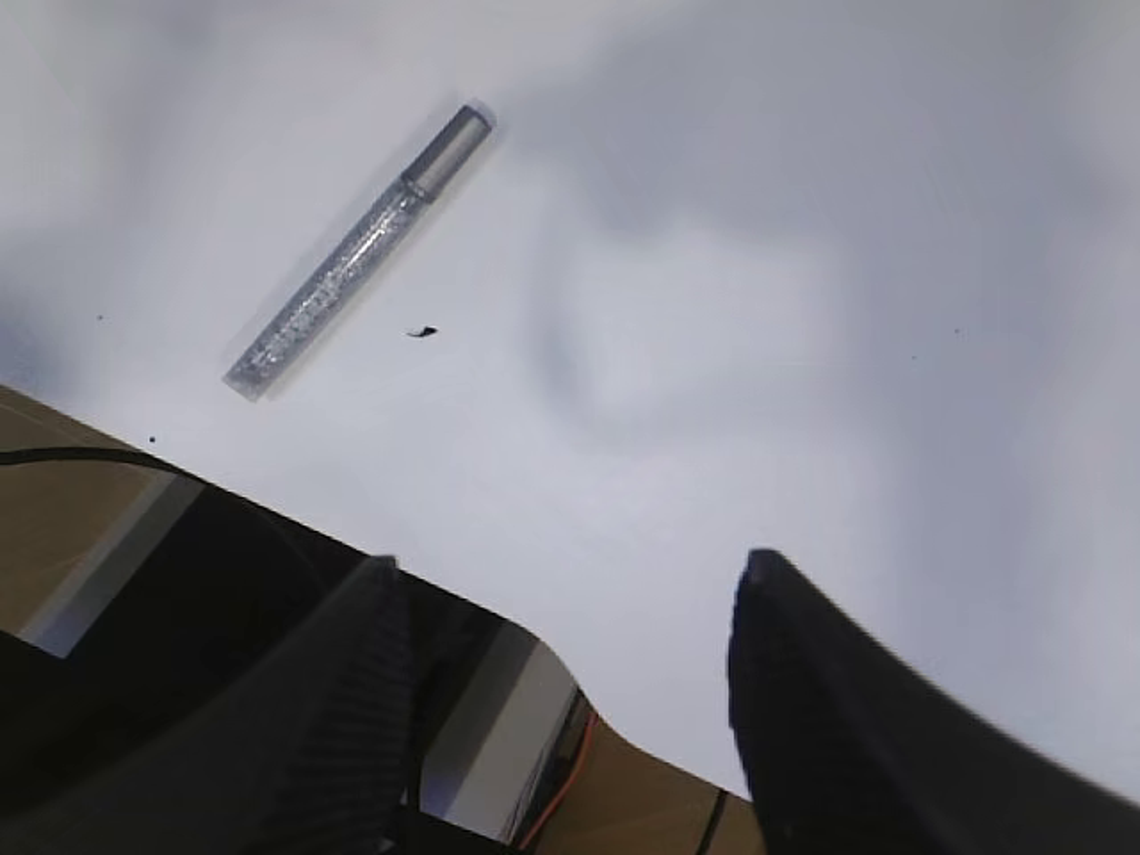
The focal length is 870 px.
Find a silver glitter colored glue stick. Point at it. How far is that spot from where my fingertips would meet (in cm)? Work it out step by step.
Where the fingertips would meet: at (565, 578), depth ≈ 12.1 cm
Silver glitter colored glue stick: at (421, 182), depth ≈ 28.8 cm
Ahead = object depth − fingertip depth = 28.8 − 12.1 = 16.7 cm
Right of the fingertips ≈ -4.9 cm
Down from the fingertips ≈ -9.5 cm
Straight-line distance = √(ahead² + right² + down²) = √(16.7² + (-4.9)² + (-9.5)²) = 19.8 cm
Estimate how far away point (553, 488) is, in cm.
31.6
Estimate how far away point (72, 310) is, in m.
0.326
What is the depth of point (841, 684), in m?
0.083
